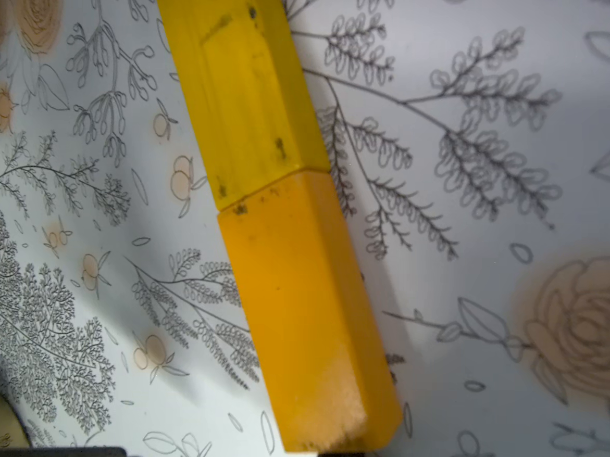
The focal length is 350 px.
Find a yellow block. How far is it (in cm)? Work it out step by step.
Pixel: (244, 82)
Opposite edges: (181, 82), (295, 49)
Span in the image = sqrt((295 - 181)^2 + (82 - 49)^2) = 119 px
Physical span ≈ 3.1 cm
Depth = focal length * physical span / span in the image = 350 * 3.1 / 119 = 9.1 cm
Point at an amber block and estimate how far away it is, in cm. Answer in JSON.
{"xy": [301, 308], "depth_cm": 8.3}
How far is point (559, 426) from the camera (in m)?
0.074
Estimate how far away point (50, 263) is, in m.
0.167
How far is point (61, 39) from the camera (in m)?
0.142
